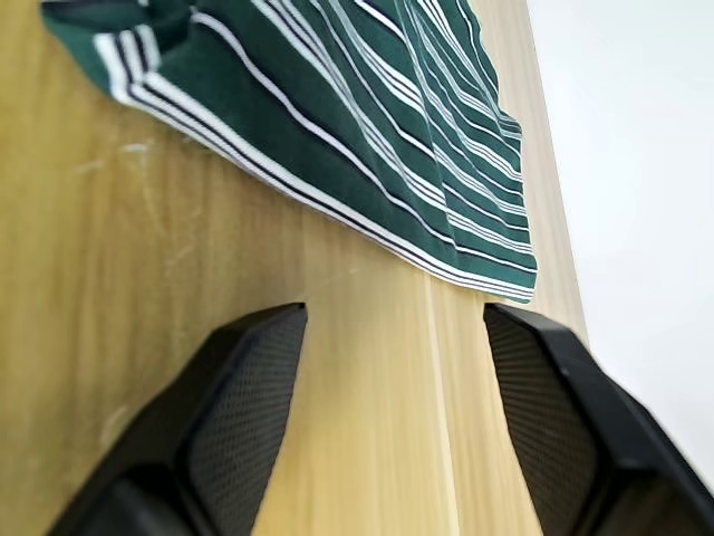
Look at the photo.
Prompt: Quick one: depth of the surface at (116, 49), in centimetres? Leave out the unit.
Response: 7.8

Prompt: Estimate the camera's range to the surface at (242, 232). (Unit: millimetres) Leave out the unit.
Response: 105

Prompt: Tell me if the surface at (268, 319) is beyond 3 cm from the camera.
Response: yes

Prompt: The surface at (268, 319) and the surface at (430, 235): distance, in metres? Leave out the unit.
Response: 0.132

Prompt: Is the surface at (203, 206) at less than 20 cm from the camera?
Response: yes

